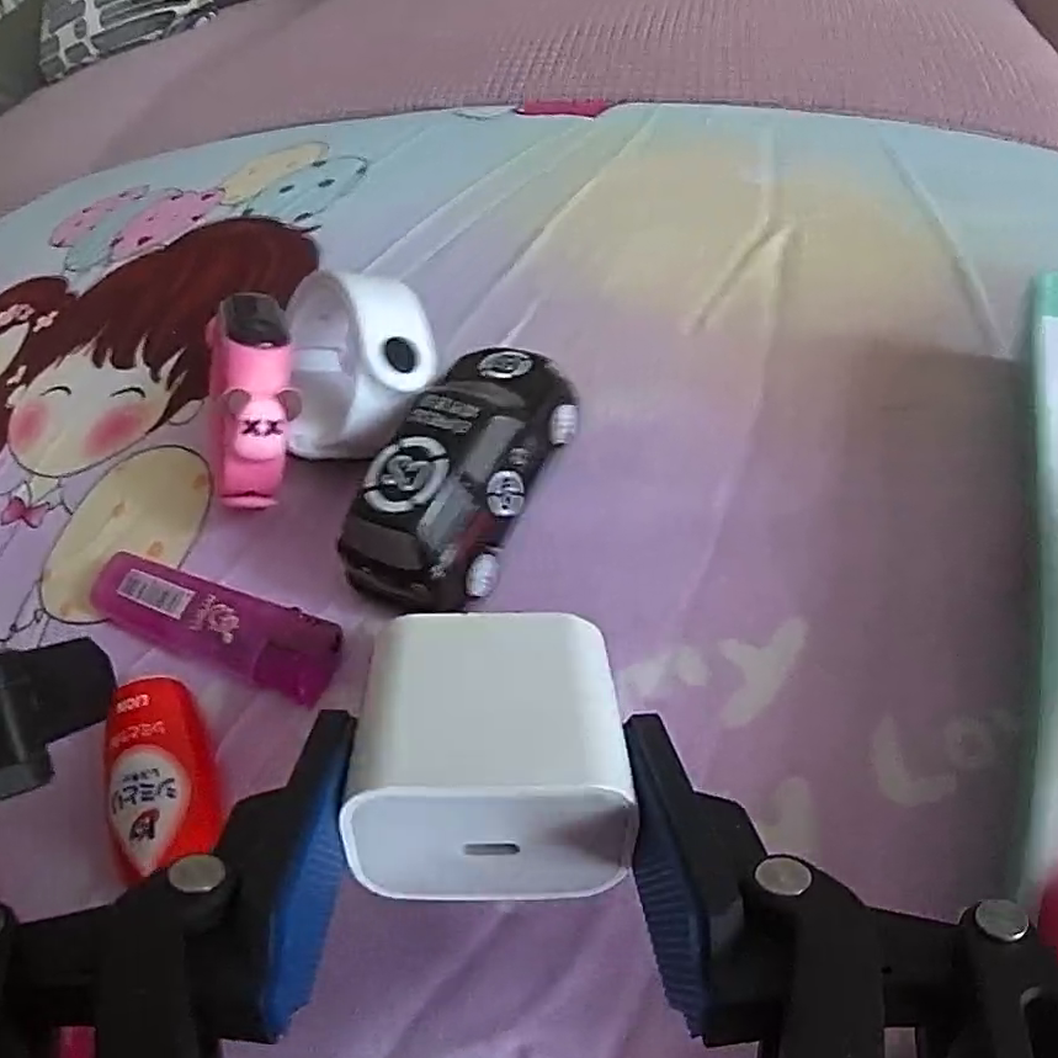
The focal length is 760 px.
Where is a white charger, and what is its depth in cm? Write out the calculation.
Pixel: (492, 756)
Edges: (351, 758), (628, 758)
Apparent size = 628 - 351 = 277 px
Physical size: about 3.9 cm
Distance from the camera = focal length * physical size / apparent size = 760 * 3.9 / 277 = 10.7 cm
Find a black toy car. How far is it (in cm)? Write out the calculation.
Pixel: (461, 473)
Edges: (389, 441), (522, 513)
Apparent size = sqrt((522 - 389)^2 + (513 - 441)^2) = 151 px
Physical size: about 3.4 cm
Distance from the camera = focal length * physical size / apparent size = 760 * 3.4 / 151 = 17.1 cm
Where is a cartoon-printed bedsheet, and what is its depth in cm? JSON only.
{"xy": [775, 307], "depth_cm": 19.1}
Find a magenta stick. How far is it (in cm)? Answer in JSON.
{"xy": [221, 627], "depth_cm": 17.3}
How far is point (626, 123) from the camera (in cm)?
28.2
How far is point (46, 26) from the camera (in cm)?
85.2
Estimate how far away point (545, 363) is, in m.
0.184
